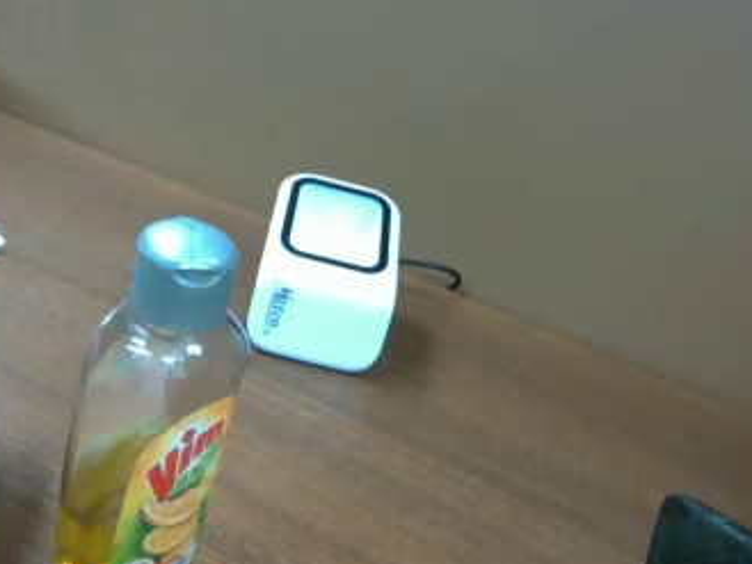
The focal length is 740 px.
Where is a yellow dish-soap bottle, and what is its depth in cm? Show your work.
Pixel: (170, 343)
Endpoints: (76, 420), (220, 455)
Span in pixels = √((220 - 76)² + (455 - 420)²) = 148 px
True span ≈ 4.8 cm
Distance from the camera = focal length · true span / span in pixels = 740 · 4.8 / 148 = 24.0 cm
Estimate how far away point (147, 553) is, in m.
0.253
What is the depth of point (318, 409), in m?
0.440
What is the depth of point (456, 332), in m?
0.573
